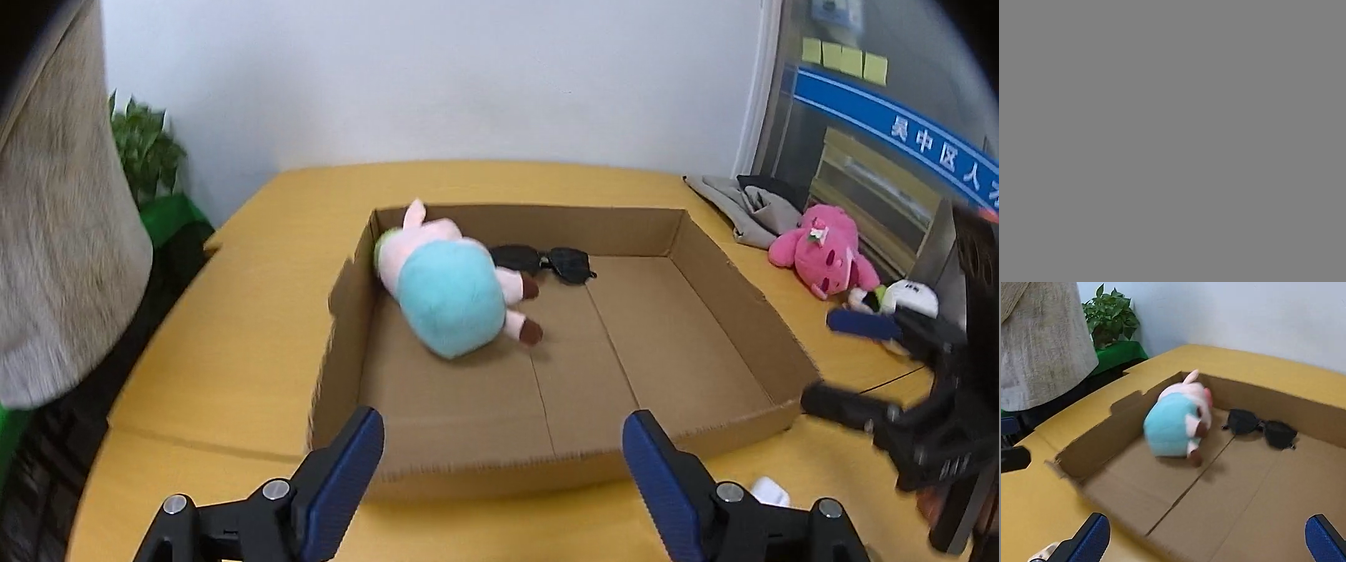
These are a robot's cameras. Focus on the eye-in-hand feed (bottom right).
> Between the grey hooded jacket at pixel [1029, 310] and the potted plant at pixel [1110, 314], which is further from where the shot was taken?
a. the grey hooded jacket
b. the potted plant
b. the potted plant
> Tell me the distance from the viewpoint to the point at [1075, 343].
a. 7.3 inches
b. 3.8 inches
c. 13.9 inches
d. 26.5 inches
d. 26.5 inches
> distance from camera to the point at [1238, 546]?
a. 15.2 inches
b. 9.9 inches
b. 9.9 inches
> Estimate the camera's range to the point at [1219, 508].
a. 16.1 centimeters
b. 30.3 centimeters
b. 30.3 centimeters
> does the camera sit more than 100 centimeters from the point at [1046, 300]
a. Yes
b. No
b. No
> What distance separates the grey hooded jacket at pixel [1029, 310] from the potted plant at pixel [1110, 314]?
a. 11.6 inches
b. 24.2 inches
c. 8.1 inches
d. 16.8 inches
b. 24.2 inches
